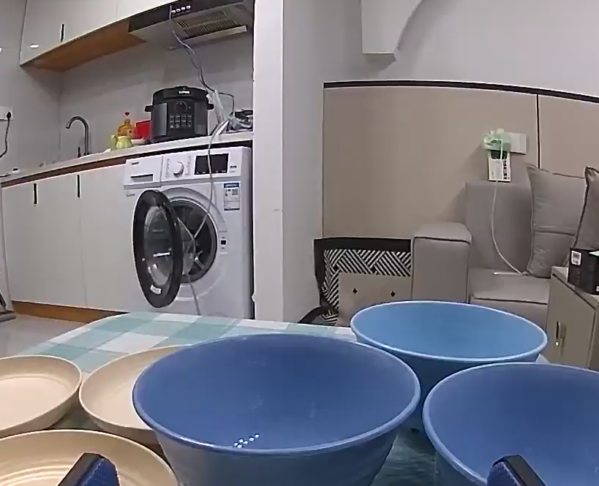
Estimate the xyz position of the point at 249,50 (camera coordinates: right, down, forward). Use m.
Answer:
(-0.274, -1.088, 2.332)

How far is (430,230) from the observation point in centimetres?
151.4

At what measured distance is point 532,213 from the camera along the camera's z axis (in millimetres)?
1676

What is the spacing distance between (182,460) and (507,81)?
219.5 cm

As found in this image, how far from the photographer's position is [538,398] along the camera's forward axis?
25.6cm

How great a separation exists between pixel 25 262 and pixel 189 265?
1358 millimetres

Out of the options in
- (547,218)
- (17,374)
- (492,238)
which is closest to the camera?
(17,374)

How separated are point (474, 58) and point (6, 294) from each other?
3.017m

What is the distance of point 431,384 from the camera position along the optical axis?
288 mm

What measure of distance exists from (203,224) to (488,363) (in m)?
1.636

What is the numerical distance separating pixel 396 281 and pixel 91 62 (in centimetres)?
246.7

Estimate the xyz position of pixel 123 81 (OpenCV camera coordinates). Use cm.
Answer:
(-111.7, -109.4, 263.3)

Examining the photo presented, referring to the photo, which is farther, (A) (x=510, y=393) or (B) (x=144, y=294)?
(B) (x=144, y=294)

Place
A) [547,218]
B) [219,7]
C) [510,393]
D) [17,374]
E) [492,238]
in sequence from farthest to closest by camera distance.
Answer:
1. [219,7]
2. [492,238]
3. [547,218]
4. [17,374]
5. [510,393]

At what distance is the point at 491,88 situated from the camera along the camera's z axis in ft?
6.254

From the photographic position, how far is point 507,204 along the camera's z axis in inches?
70.60

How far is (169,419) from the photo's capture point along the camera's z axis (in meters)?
0.254

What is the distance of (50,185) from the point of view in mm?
2256

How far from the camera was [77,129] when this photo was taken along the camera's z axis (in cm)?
279.1

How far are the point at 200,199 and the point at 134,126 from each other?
1.150 meters

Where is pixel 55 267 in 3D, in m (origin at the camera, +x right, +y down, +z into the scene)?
(-1.392, 0.086, 2.312)

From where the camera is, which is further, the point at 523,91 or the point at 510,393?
the point at 523,91

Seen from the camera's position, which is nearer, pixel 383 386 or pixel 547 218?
pixel 383 386
